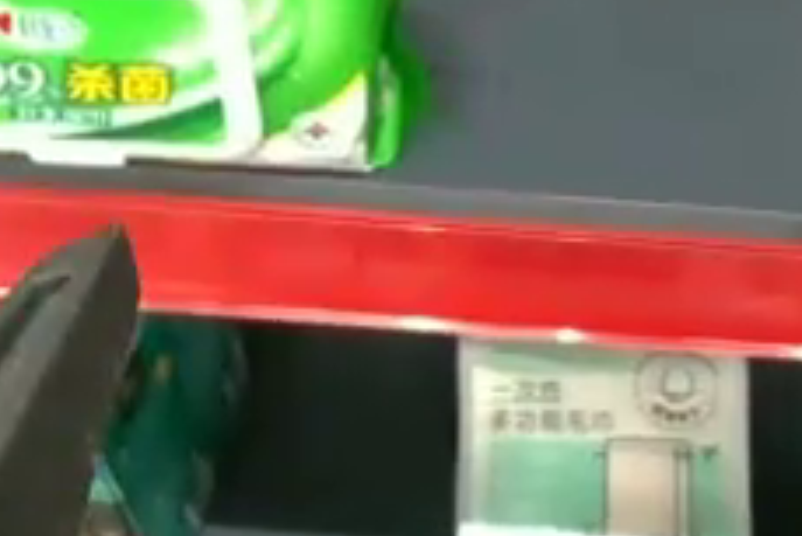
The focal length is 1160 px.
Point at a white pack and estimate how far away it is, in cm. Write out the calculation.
Position in the image: (607, 432)
Endpoints: (460, 513), (747, 513)
Apparent span = 747 - 460 = 287 px
True span: about 16.1 cm
Distance from the camera = focal length * true span / apparent span = 1160 * 16.1 / 287 = 65.1 cm
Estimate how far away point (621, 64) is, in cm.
40.4
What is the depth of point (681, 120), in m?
0.385
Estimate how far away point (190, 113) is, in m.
0.334
